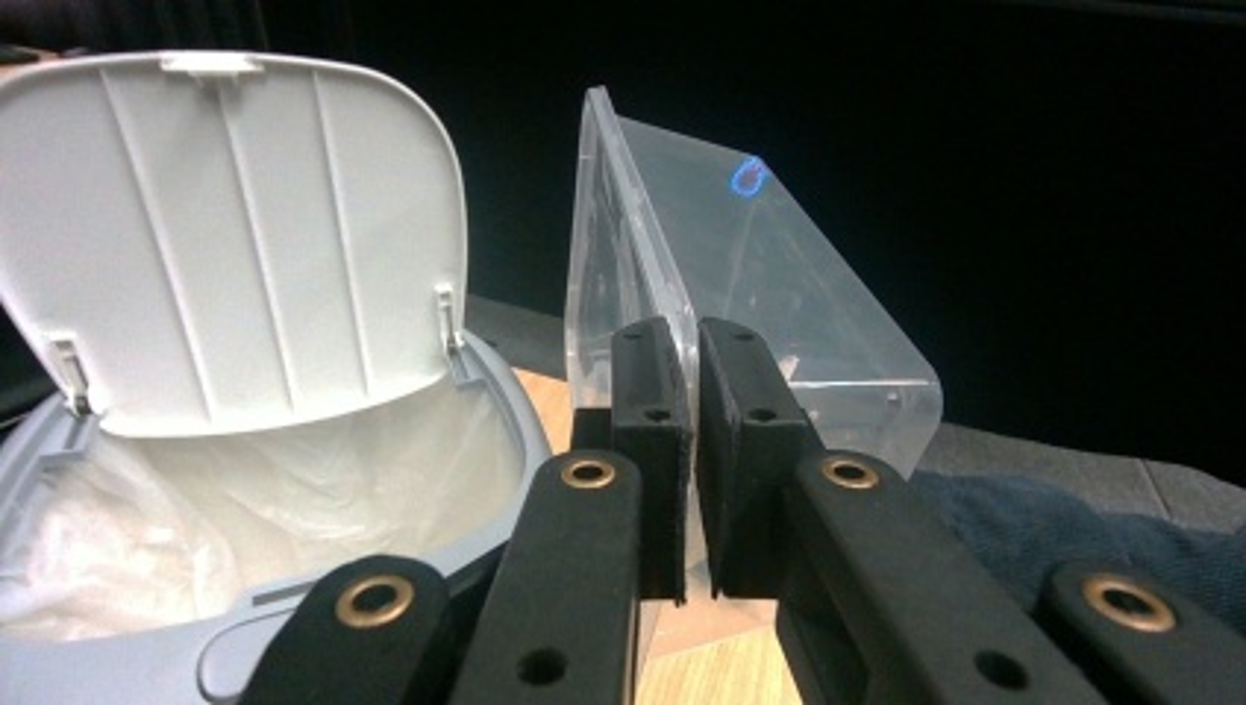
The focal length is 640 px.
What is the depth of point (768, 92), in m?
1.132
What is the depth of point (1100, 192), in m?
1.054
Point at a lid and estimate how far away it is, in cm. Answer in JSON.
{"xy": [236, 215], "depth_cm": 24.9}
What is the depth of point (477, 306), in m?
1.718
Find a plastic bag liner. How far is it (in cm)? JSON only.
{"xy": [183, 521], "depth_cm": 31.0}
